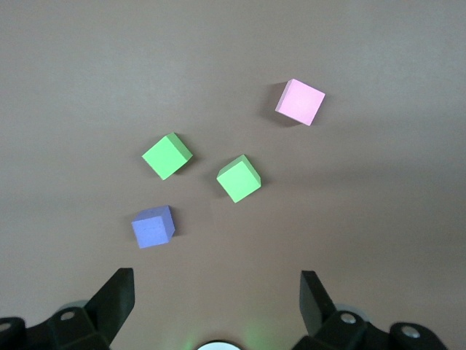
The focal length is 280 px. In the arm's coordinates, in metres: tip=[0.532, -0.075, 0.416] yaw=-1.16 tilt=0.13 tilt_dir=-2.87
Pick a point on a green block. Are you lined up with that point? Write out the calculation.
Green block: pixel (238, 178)
Spot straight below the gripper: (232, 168)
Error right in the picture ≈ 0.009 m
Error up in the picture ≈ -0.018 m
Picture right, in the arm's axes = (cos(yaw), sin(yaw)) = (cos(-1.16), sin(-1.16)) = (0.399, -0.917)
Picture up, in the arm's axes = (-sin(yaw), cos(yaw)) = (0.917, 0.399)
Move = error right × picture right + error up × picture up = 0.009 × (0.399, -0.917) + (-0.018) × (0.917, 0.399) = (-0.013, -0.015) m
New position = tip + move = (0.532, -0.075) + (-0.013, -0.015) = (0.519, -0.090) m
Distance to move = √((-0.013)² + (-0.015)²) = 0.01985 m
Lined up (within 0.02 m)? 0.01985 < 0.02, so yes
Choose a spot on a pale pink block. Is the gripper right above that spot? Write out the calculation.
Pale pink block: pixel (300, 102)
Spot straight below the gripper: (232, 168)
Error right in the picture ≈ 0.119 m
Error up in the picture ≈ 0.114 m
Picture right, in the arm's axes = (cos(yaw), sin(yaw)) = (cos(-1.16), sin(-1.16)) = (0.399, -0.917)
Picture up, in the arm's axes = (-sin(yaw), cos(yaw)) = (0.917, 0.399)
Move = error right × picture right + error up × picture up = 0.119 × (0.399, -0.917) + 0.114 × (0.917, 0.399) = (0.152, -0.064) m
New position = tip + move = (0.532, -0.075) + (0.152, -0.064) = (0.684, -0.139) m
Distance to move = √(0.152² + (-0.064)²) = 0.165 m
Lined up (within 0.02 m)? 0.165 ≥ 0.02, so no
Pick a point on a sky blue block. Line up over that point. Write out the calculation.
Sky blue block: pixel (153, 225)
Spot straight below the gripper: (232, 168)
Error right in the picture ≈ -0.160 m
Error up in the picture ≈ -0.112 m
Picture right, in the arm's axes = (cos(yaw), sin(yaw)) = (cos(-1.16), sin(-1.16)) = (0.399, -0.917)
Picture up, in the arm's axes = (-sin(yaw), cos(yaw)) = (0.917, 0.399)
Move = error right × picture right + error up × picture up = -0.160 × (0.399, -0.917) + (-0.112) × (0.917, 0.399) = (-0.167, 0.102) m
New position = tip + move = (0.532, -0.075) + (-0.167, 0.102) = (0.365, 0.027) m
Distance to move = √((-0.167)² + 0.102²) = 0.196 m
Lined up to begin with (within 0.02 m)? 0.196 ≥ 0.02, so no
